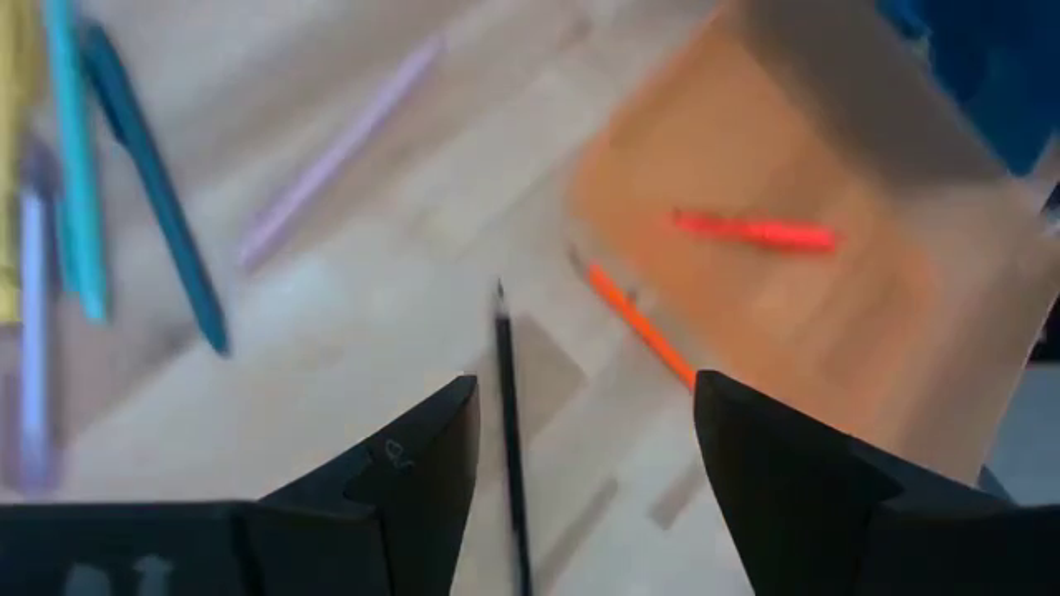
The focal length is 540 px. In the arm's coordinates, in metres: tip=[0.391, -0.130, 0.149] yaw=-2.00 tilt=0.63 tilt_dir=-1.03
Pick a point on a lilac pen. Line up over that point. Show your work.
Lilac pen: at (340, 151)
Going straight down, the gripper lands at: (434, 390)
Error right in the picture ≈ -0.047 m
Error up in the picture ≈ 0.108 m
Picture right, in the arm's axes = (cos(yaw), sin(yaw)) = (cos(-2.00), sin(-2.00)) = (-0.416, -0.909)
Picture up, in the arm's axes = (-sin(yaw), cos(yaw)) = (0.909, -0.416)
Move = error right × picture right + error up × picture up = -0.047 × (-0.416, -0.909) + 0.108 × (0.909, -0.416) = (0.118, -0.002) m
Target = tip + move = (0.391, -0.130) + (0.118, -0.002) = (0.509, -0.132) m
Length of the move = √(0.118² + (-0.002)²) = 0.118 m
Already lined up (within 0.02 m)? 0.118 ≥ 0.02, so no
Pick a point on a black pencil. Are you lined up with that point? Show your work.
Black pencil: at (505, 416)
Going straight down, the gripper lands at: (434, 390)
Error right in the picture ≈ 0.033 m
Error up in the picture ≈ -0.012 m
Picture right, in the arm's axes = (cos(yaw), sin(yaw)) = (cos(-2.00), sin(-2.00)) = (-0.416, -0.909)
Picture up, in the arm's axes = (-sin(yaw), cos(yaw)) = (0.909, -0.416)
Move = error right × picture right + error up × picture up = 0.033 × (-0.416, -0.909) + (-0.012) × (0.909, -0.416) = (-0.025, -0.025) m
Target = tip + move = (0.391, -0.130) + (-0.025, -0.025) = (0.366, -0.155) m
Length of the move = √((-0.025)² + (-0.025)²) = 0.035 m
Lined up (within 0.02 m)? 0.035 ≥ 0.02, so no
